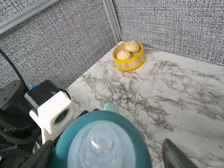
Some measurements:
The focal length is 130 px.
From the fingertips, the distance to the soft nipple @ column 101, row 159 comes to 2 cm.
